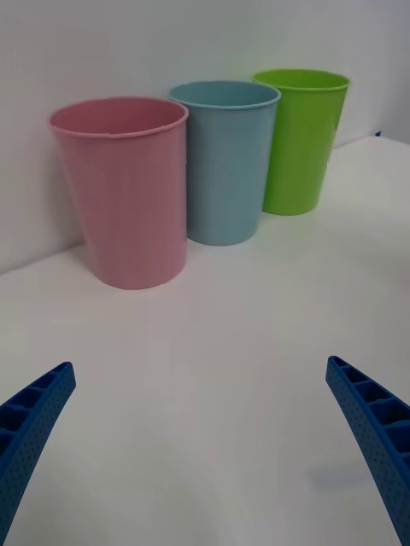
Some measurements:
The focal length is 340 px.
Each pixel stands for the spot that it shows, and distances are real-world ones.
Question: Judging from the image, how far is pixel 56,453 from pixel 219,34?
Answer: 61.3 cm

Question: When you look at this picture and think about how far things are from the camera, which would you say is nearer, pixel 272,305 or pixel 56,453?
Answer: pixel 56,453

Question: I need the actual distance from pixel 205,373 to pixel 387,251, not the on-screen one.
Answer: 38.4 cm

Question: Please compare pixel 219,34 and pixel 205,373 and say which is nearer to the camera.
Answer: pixel 205,373

Question: I need the depth offset of pixel 387,251 relative to pixel 373,298, please.
Answer: 8.5 cm

Question: So how far is pixel 371,51 from pixel 373,298?
Answer: 65.2 cm

Question: If I'm looking through this camera, how far away is pixel 371,51?
Answer: 77.9 cm

